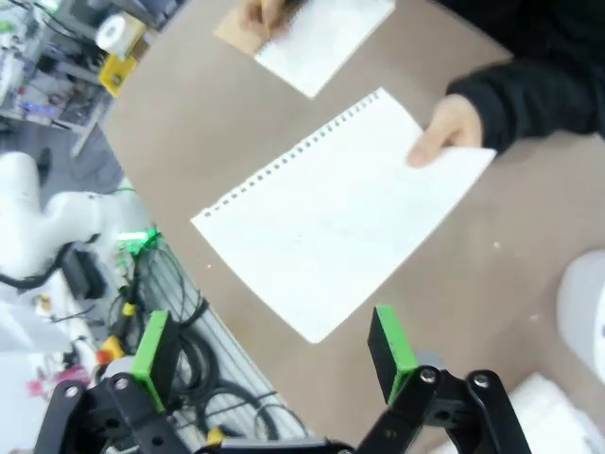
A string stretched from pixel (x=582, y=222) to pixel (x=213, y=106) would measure 23.2 inches.
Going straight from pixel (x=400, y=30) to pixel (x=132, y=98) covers 22.0 inches.
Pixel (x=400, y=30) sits 16.9 inches from the camera.
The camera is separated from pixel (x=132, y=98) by 25.5 inches.
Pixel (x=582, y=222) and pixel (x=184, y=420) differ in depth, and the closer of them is pixel (x=582, y=222).
